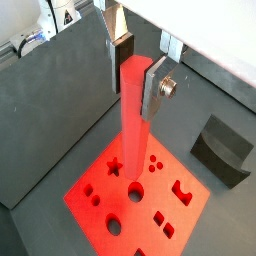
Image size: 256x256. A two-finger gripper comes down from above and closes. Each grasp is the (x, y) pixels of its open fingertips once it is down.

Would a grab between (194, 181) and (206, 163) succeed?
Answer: No

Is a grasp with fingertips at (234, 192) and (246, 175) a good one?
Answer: No

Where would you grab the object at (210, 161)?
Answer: [[218, 178], [224, 158]]

